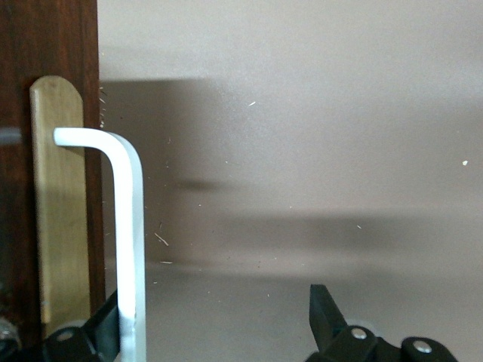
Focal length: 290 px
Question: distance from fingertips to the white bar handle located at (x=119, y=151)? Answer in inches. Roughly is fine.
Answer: 4 inches

